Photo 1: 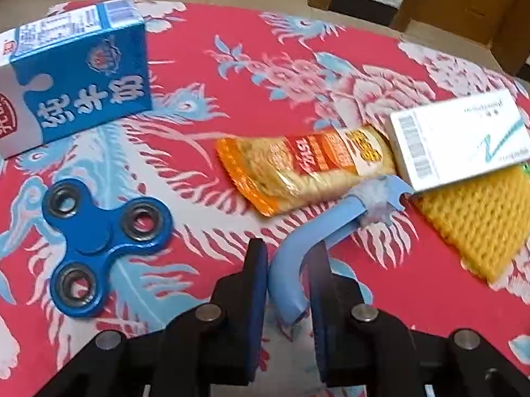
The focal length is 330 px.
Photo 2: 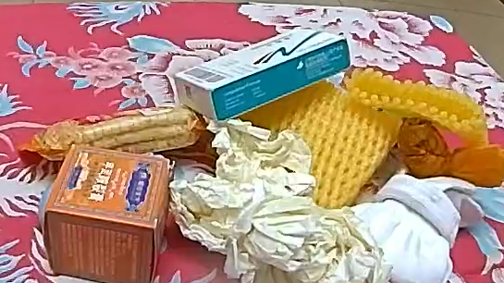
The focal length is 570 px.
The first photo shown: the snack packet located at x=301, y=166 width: 1.5 inches.
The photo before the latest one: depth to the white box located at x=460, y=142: 6.6 inches.
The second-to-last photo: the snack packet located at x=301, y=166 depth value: 6.7 inches.
